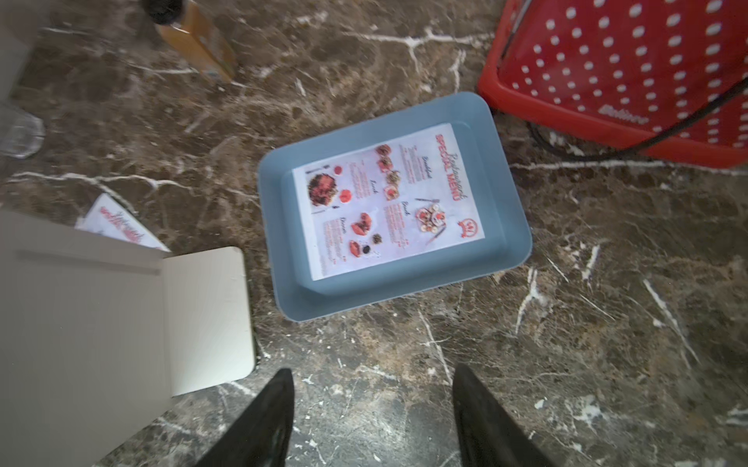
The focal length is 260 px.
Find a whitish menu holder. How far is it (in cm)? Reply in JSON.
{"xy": [81, 316], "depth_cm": 20.2}
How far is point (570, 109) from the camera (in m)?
0.274
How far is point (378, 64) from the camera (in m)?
0.354
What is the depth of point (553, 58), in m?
0.235
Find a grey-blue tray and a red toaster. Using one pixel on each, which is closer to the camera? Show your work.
Grey-blue tray: at (283, 242), depth ≈ 31.1 cm
Red toaster: at (627, 68), depth ≈ 21.5 cm
Comparison: 21.5 < 31.1
Closer to the camera: red toaster
